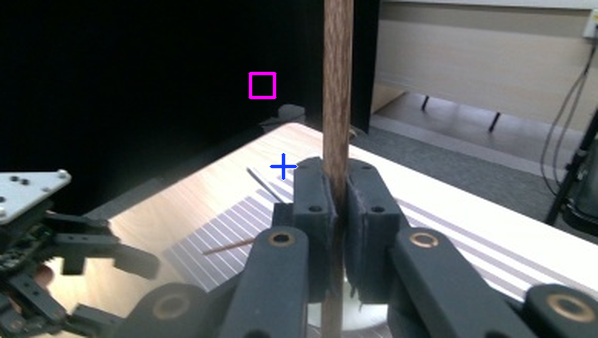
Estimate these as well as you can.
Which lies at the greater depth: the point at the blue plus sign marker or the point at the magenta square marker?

The point at the magenta square marker

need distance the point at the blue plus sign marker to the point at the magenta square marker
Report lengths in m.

1.17 m

